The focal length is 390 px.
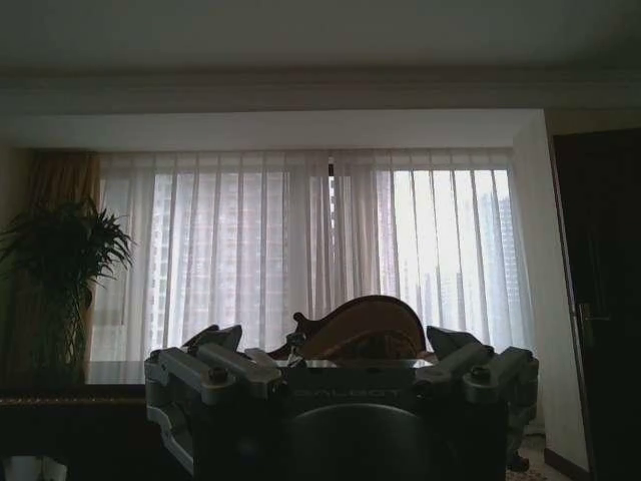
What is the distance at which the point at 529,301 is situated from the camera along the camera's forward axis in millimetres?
3151

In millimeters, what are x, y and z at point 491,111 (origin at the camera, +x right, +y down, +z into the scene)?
(1124, -851, 2510)

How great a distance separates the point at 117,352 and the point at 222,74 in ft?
7.369

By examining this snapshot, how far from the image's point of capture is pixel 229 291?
316.9 cm

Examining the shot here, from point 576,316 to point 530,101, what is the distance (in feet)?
4.434

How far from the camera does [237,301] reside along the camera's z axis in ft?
10.352

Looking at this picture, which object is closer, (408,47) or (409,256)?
(408,47)

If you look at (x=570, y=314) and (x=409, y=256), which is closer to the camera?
(x=570, y=314)

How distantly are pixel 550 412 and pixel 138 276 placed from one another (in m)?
3.140

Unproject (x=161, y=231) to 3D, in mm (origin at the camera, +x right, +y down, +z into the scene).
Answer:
(-1291, -98, 3258)

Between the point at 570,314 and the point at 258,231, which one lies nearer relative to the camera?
the point at 570,314

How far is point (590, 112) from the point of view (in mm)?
2470

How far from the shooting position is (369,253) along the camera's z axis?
3243 mm

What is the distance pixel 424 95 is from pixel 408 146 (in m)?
0.734

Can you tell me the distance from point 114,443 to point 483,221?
3114 mm

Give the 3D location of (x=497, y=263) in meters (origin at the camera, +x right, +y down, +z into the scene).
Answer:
(1.489, 0.159, 3.221)

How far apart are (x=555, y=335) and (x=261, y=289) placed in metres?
2.073

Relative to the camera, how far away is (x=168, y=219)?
3.273m

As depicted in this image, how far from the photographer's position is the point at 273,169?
10.971ft

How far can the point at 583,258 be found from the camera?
219.1 cm

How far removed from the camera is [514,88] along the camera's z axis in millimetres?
2495
